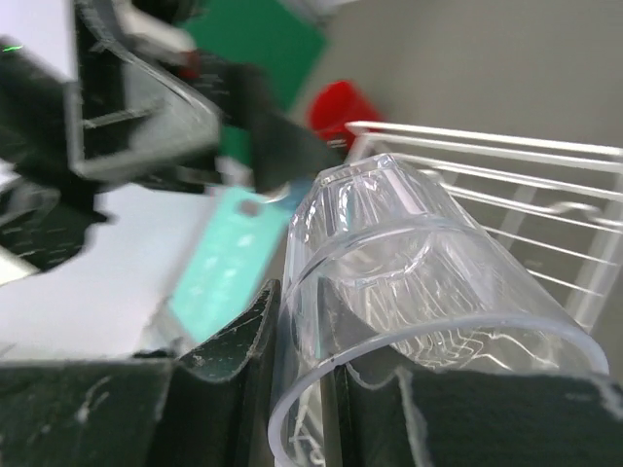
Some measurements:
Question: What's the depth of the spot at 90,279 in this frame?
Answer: 30in

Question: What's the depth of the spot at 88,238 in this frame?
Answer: 12in

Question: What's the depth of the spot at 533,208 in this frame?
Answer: 15in

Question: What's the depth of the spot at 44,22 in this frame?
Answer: 24in

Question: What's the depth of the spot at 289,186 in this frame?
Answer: 10in

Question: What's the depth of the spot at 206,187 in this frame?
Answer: 10in

